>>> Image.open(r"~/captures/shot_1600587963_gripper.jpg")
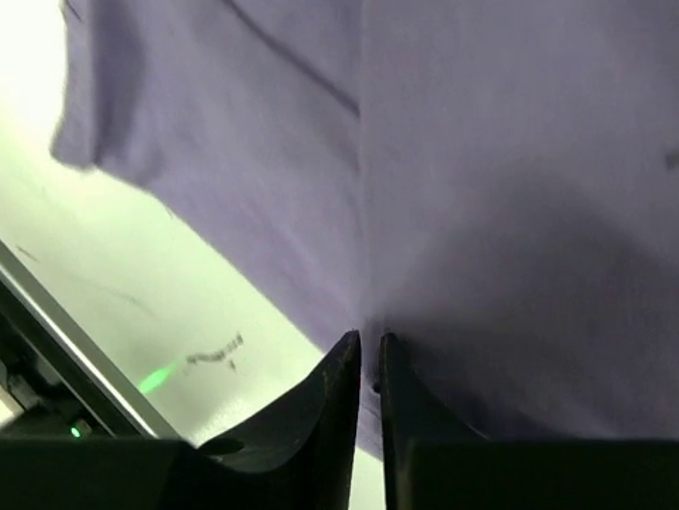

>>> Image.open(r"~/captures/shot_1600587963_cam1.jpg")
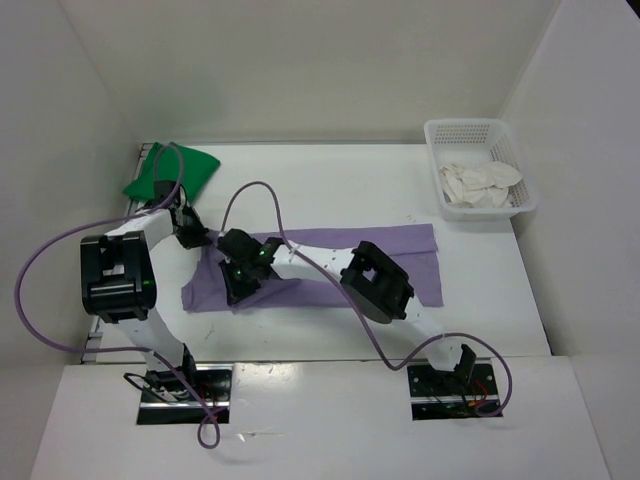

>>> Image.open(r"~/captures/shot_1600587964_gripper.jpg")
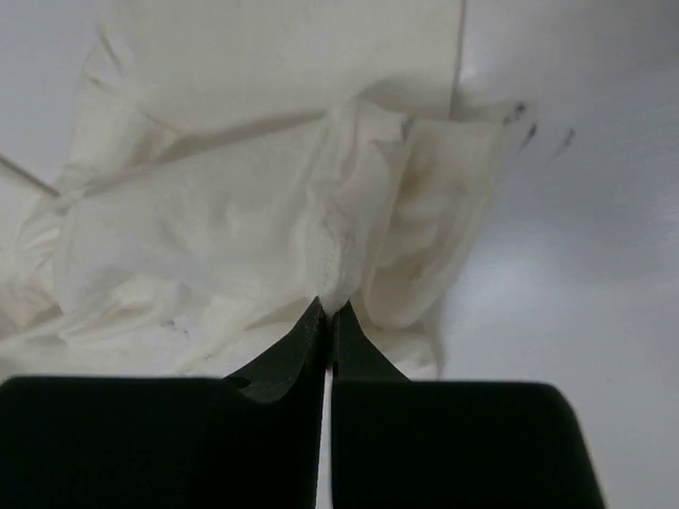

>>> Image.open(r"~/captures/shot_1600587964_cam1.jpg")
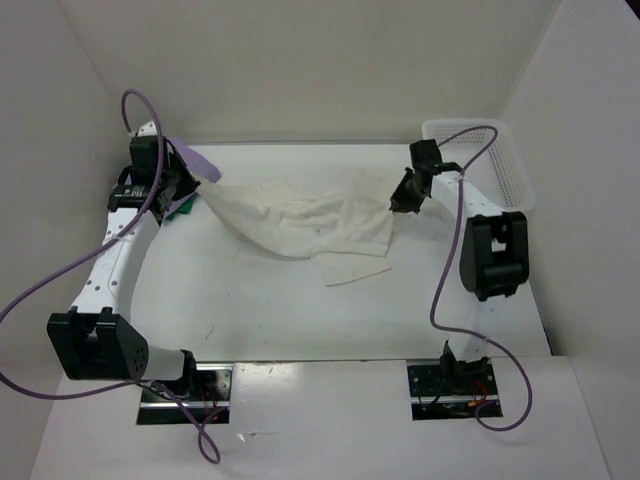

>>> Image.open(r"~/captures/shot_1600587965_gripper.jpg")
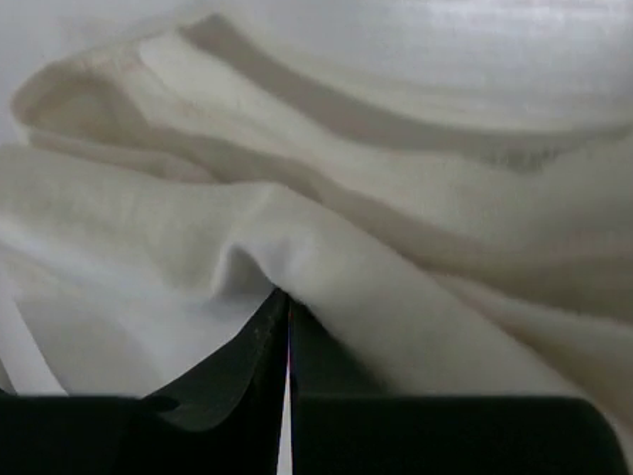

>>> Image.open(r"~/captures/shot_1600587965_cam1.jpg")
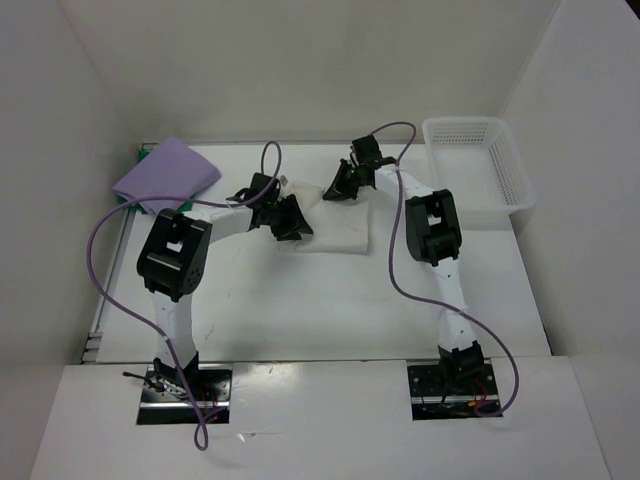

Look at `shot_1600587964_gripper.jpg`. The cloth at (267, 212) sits 217 millimeters from the camera.
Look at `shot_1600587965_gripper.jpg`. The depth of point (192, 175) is 172 millimeters.
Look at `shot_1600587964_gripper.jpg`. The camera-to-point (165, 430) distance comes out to 31 millimeters.
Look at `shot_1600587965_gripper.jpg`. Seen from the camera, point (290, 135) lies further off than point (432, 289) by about 24 millimeters.
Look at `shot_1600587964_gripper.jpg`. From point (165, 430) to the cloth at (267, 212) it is 191 millimeters.
